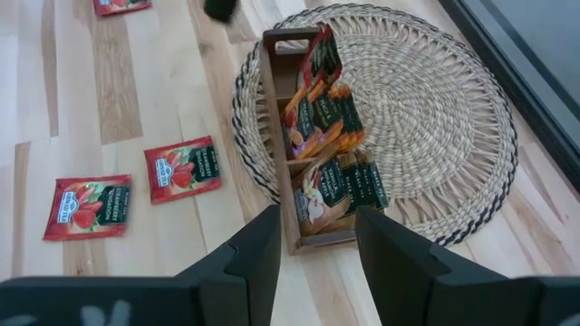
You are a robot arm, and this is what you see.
1. How far left/right, up/down and in/out from the fingertips is the wooden divided tray at 281,62, in mm? Answer in JSON. Use signs: + is right and down and forward.
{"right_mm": -23, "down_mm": -47, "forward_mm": 294}
2. Operator check: the red tea sachet at 87,216 left or right of TCP? Answer in JSON.
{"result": "left"}
3. What depth does the camera see the red tea sachet at 87,216 at, in mm? Answer in JSON.
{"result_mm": 296}
